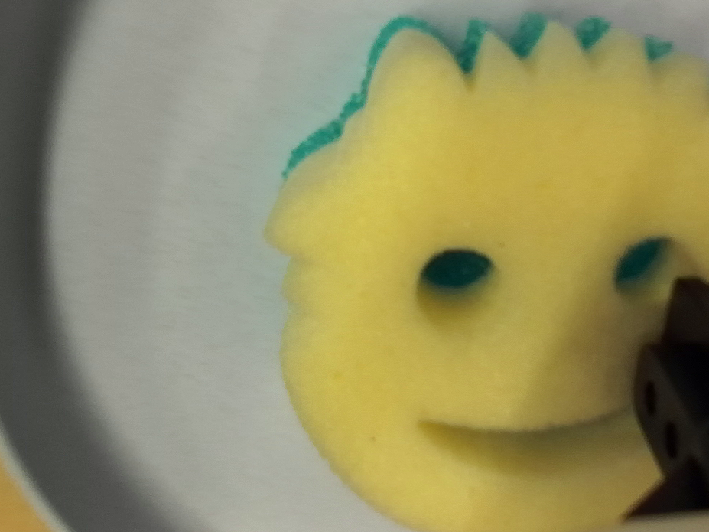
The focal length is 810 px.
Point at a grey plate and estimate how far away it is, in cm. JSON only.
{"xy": [11, 341], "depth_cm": 16.0}
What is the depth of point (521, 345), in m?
0.149
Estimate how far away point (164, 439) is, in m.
0.196
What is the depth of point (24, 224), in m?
0.156
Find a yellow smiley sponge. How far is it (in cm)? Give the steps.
Pixel: (463, 341)
Endpoints: (360, 496), (651, 54)
Size in pixels = √((651 - 360)² + (496 - 54)²) = 529 px
Actual size ≈ 9.3 cm
Depth = focal length · actual size / size in pixels = 810 · 9.3 / 529 = 14.2 cm
